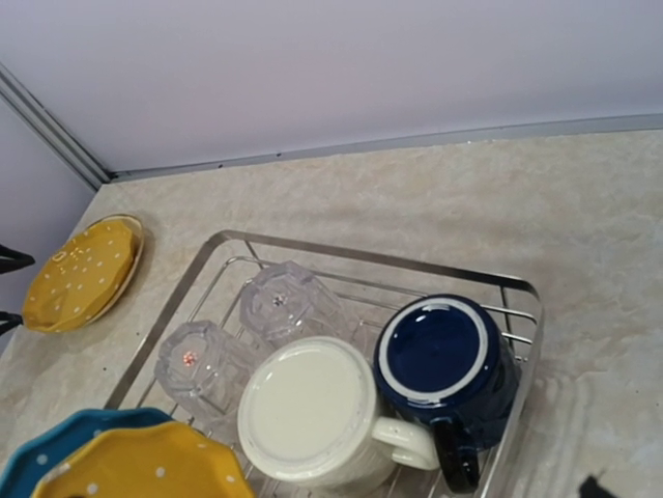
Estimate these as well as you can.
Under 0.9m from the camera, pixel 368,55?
yes
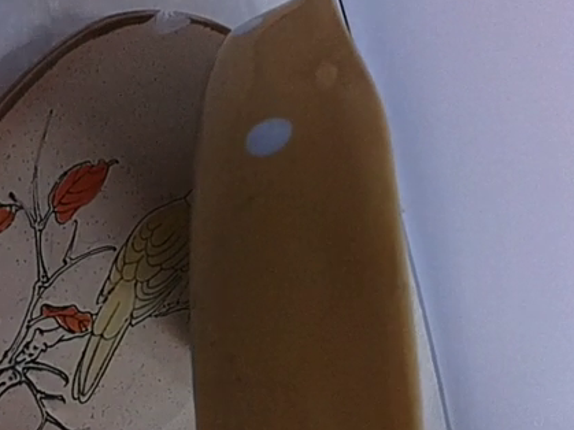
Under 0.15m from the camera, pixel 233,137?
yes
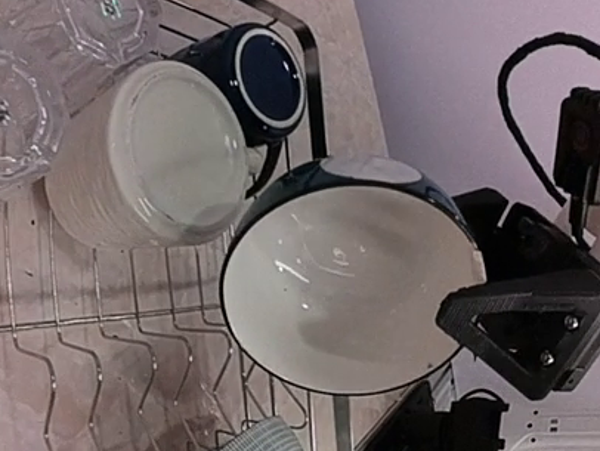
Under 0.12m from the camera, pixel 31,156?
no
